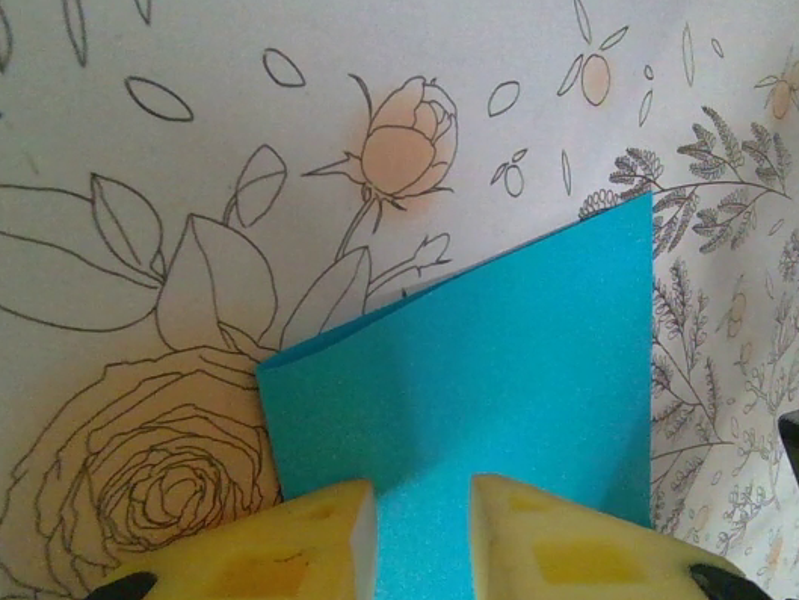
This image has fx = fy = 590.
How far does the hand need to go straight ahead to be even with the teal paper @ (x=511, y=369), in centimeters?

Approximately 2.4 centimeters.

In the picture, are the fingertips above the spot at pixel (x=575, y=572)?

Yes.

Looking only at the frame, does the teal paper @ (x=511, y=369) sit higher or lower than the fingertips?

Higher.

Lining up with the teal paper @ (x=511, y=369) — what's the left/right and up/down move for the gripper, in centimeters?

1.7 centimeters to the right, 1.0 centimeters up.

